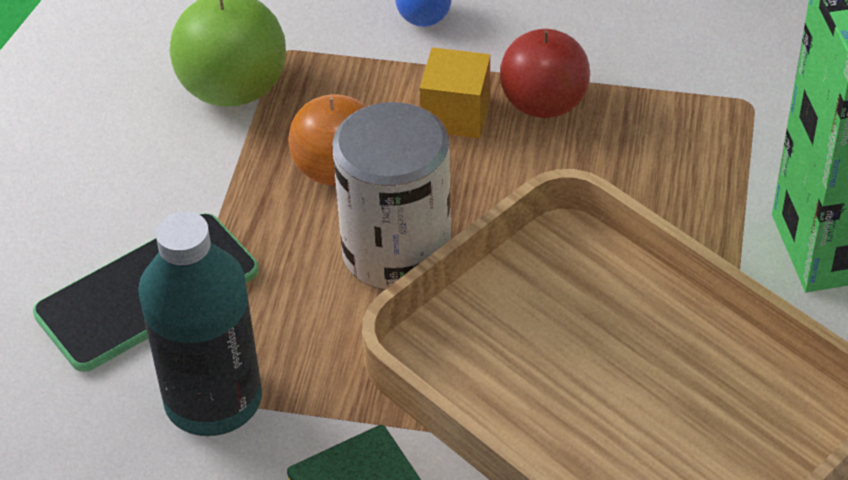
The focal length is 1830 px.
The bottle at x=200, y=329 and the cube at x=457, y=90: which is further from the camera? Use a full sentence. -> Of the bottle at x=200, y=329 and the cube at x=457, y=90, the one with the larger depth is the cube.
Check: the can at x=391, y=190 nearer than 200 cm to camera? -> yes
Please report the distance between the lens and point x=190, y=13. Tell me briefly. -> In camera coordinates, point x=190, y=13 has a depth of 130.1 cm.
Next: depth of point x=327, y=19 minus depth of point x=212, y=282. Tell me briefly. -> The range offset of point x=327, y=19 beyond point x=212, y=282 is 34.2 cm.
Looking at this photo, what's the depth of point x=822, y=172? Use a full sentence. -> From where the picture was taken, point x=822, y=172 is about 113.4 cm away.
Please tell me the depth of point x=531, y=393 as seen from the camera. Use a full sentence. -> In this image, the depth of point x=531, y=393 is roughly 115.5 cm.
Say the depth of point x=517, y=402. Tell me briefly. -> The distance from the camera to point x=517, y=402 is 115.1 cm.
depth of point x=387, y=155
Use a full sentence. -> In this image, the depth of point x=387, y=155 is roughly 114.8 cm.
